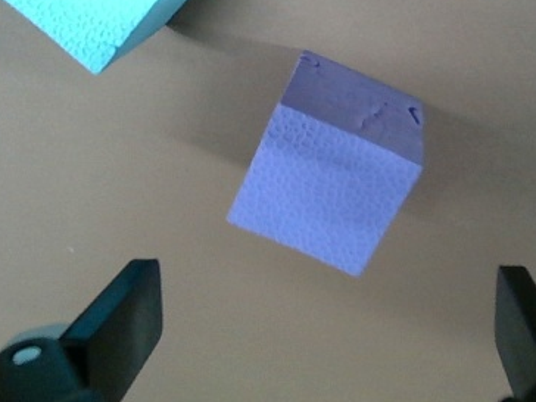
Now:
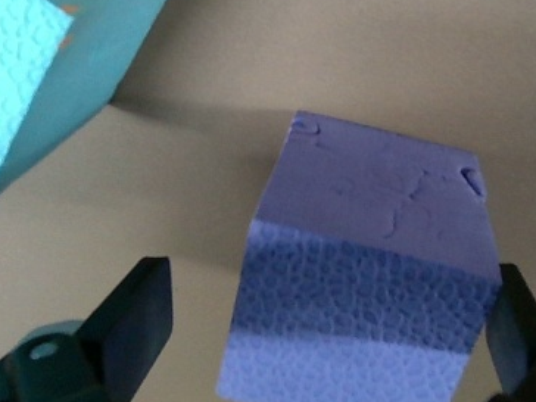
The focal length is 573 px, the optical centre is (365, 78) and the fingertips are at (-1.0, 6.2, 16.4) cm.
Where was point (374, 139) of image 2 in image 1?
[354, 77]
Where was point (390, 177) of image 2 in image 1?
[363, 101]
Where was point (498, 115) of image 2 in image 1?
[440, 75]
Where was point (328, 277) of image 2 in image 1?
[317, 148]
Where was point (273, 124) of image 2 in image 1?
[282, 56]
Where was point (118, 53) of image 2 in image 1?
out of view
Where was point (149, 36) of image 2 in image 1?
out of view
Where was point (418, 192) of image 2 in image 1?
[379, 113]
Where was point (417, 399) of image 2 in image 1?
[356, 240]
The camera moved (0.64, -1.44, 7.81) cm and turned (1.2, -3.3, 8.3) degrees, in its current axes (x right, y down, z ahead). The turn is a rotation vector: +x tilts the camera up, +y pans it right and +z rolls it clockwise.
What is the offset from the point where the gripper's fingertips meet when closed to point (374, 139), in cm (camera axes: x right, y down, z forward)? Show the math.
Same point in image 1: (354, 77)
Lens distortion: small
With the camera's turn undone = (354, 77) rotated by (-1.2, 3.3, -8.3) degrees = (388, 88)
Disparity in y = 88 - 139 = -51 px
Pixels from centre = 88 - 78 = 10 px
Depth = (focal length * move down - pixels from centre * move ahead) / disparity = (573 * (-1.44) - 10 * 7.81) / (-51) = (-825.12 - 78.1) / (-51) = -903.22 / (-51) = 17.7 cm
Right of the camera = (x - centre x) * depth / focal length = (374 - 365) * 17.7 / 573 = 0.3 cm
Down from the camera = (y - centre y) * depth / focal length = (139 - 78) * 17.7 / 573 = 1.9 cm
From the fingertips = (right, down, depth) - fingertips = (0.3, 1.9, 17.7) - (-1.0, 6.2, 16.4) = (1.3, -4.3, 1.3) cm
Between the fingers? no
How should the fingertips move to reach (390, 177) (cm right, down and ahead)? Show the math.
Same point in image 1: (363, 101)
Lens distortion: small
With the camera's turn undone = (363, 101) rotated by (-1.2, 3.3, -8.3) degrees = (400, 111)
Disparity in y = 111 - 177 = -66 px
Pixels from centre = 111 - 78 = 33 px
Depth = (focal length * move down - pixels from centre * move ahead) / disparity = (573 * (-1.44) - 33 * 7.81) / (-66) = (-825.12 - 257.73) / (-66) = -1082.85 / (-66) = 16.4 cm
Right of the camera = (x - centre x) * depth / focal length = (390 - 365) * 16.4 / 573 = 0.7 cm
Down from the camera = (y - centre y) * depth / focal length = (177 - 78) * 16.4 / 573 = 2.8 cm
From the fingertips = (right, down, depth) - fingertips = (0.7, 2.8, 16.4) - (-1.0, 6.2, 16.4) = (1.7, -3.4, 0.0) cm
Between the fingers? no
